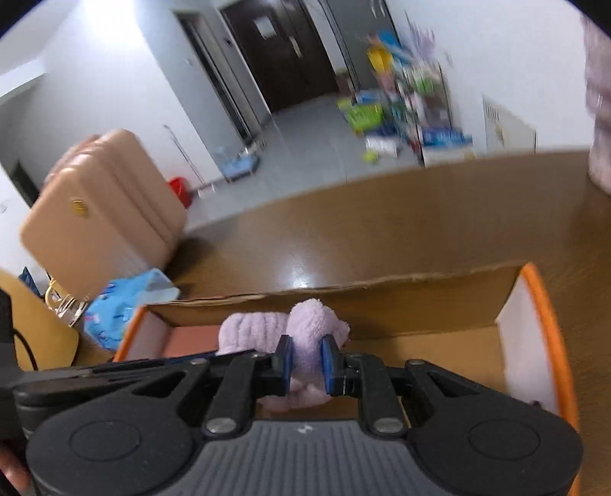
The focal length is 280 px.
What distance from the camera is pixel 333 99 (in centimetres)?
348.5

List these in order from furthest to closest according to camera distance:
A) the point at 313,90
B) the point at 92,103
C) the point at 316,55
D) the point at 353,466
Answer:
1. the point at 313,90
2. the point at 316,55
3. the point at 92,103
4. the point at 353,466

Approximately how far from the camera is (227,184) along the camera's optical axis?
8.586 ft

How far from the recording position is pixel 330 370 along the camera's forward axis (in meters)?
0.097

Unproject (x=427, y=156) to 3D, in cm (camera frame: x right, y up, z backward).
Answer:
(62.9, 62.5, -129.6)

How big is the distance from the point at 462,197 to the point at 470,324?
18.0cm

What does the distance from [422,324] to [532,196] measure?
0.772ft

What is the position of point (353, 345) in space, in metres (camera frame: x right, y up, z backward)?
(0.038, -0.056, -0.222)

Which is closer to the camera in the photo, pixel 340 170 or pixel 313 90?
pixel 340 170

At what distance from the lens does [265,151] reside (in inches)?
113.32

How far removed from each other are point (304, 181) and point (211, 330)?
6.558 feet

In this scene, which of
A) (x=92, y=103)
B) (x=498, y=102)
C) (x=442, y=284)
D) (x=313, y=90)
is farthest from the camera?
(x=313, y=90)

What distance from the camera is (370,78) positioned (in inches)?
83.45

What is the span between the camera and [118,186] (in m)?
0.306

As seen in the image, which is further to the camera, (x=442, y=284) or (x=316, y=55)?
(x=316, y=55)

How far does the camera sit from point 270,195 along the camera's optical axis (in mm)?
2111

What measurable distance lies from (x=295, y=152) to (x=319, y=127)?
61.9 cm

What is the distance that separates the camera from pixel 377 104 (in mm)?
2067

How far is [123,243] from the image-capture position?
32.5cm

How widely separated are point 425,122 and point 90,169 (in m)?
1.798

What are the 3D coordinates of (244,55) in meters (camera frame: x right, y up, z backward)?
(-0.934, 3.312, -3.234)

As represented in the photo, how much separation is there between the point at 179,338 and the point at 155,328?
29 mm

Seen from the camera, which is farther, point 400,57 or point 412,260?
point 400,57
